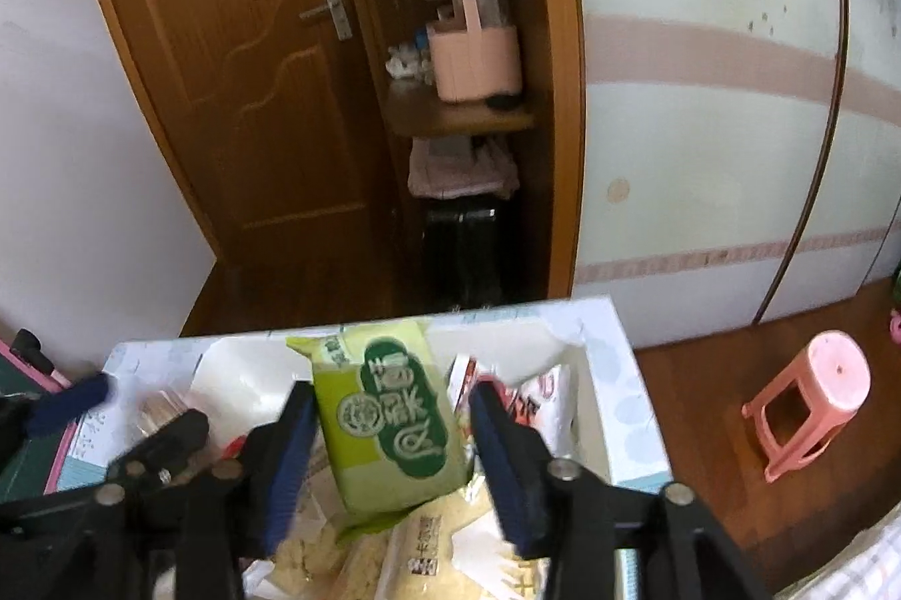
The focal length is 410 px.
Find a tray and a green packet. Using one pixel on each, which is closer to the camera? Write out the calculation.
Tray: pixel (564, 351), depth ~ 29.4 cm
Green packet: pixel (392, 418), depth ~ 10.9 cm
Depths: 10.9 < 29.4
Answer: green packet
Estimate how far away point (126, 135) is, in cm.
112.4
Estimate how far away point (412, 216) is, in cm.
141.6
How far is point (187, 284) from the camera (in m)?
1.450
